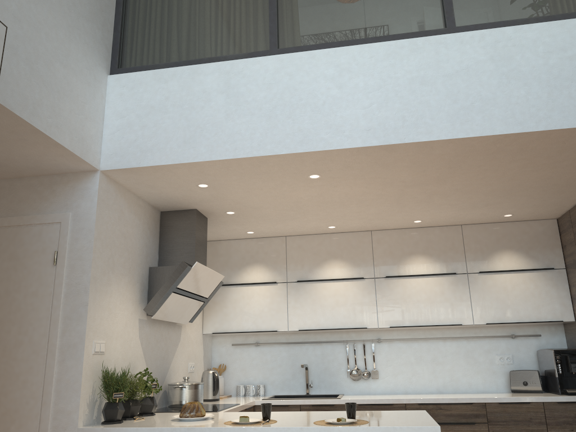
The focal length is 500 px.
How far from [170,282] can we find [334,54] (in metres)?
1.96

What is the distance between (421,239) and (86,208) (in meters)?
3.08

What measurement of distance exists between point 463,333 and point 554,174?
6.44 feet

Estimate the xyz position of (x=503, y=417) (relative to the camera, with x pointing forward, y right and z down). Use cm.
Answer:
(408, 176, 165)

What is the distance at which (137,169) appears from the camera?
3238mm

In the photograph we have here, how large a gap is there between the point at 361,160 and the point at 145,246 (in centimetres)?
179

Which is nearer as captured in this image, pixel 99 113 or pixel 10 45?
pixel 10 45

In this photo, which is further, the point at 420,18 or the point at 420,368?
the point at 420,368

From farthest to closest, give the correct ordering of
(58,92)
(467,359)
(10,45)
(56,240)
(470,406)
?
(467,359), (470,406), (56,240), (58,92), (10,45)

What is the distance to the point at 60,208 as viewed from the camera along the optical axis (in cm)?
321

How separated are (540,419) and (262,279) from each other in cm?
269

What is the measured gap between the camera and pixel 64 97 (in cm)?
291

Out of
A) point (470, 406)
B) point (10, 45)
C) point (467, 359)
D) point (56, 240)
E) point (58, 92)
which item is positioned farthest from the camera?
point (467, 359)

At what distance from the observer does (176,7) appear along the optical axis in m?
3.55

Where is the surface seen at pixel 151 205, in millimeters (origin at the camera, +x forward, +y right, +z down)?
(3986, -1090, -83)

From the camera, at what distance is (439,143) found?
2962 millimetres

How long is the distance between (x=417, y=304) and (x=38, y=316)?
3.20 m

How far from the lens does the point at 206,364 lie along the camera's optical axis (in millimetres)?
4999

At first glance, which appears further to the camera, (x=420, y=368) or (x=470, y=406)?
(x=420, y=368)

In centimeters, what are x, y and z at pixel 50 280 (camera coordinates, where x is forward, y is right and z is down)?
(309, -147, 40)

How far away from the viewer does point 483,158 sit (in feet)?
10.5

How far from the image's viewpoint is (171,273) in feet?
12.5

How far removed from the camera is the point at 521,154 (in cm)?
315
